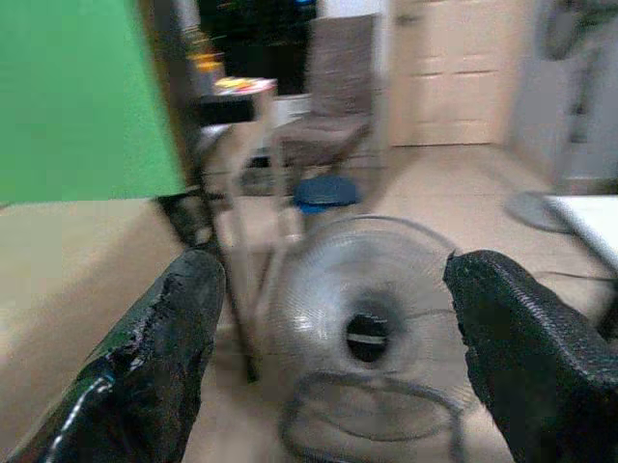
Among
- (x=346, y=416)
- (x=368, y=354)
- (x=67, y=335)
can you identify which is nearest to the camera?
(x=67, y=335)

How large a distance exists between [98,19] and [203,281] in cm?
44.0

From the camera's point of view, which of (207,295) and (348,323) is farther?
(348,323)

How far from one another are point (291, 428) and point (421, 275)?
18.58 inches

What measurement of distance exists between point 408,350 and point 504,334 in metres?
0.69

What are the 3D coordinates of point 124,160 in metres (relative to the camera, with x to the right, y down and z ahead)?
(-0.227, -0.081, 0.480)

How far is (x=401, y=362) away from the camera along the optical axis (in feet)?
2.39

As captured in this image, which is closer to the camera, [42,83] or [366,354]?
[42,83]

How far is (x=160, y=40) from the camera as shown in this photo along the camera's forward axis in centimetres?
44.2

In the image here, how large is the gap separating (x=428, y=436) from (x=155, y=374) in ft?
3.02

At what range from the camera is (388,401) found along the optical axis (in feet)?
2.92

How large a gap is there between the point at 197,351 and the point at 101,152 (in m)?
0.48

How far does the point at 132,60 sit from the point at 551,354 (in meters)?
0.47

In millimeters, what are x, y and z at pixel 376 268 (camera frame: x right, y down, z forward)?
(134, 84, 783)

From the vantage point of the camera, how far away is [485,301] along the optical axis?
0.08 m

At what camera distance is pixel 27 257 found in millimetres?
412

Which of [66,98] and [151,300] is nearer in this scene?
[151,300]

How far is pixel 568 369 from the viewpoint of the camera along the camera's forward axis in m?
0.06

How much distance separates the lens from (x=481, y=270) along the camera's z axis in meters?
0.09

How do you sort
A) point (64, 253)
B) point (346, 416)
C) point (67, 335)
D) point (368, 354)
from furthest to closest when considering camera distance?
1. point (346, 416)
2. point (368, 354)
3. point (64, 253)
4. point (67, 335)

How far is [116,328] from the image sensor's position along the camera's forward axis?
0.216 feet

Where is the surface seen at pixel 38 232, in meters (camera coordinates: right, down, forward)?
(-0.320, 0.008, 0.461)

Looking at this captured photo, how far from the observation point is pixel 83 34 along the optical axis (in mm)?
418
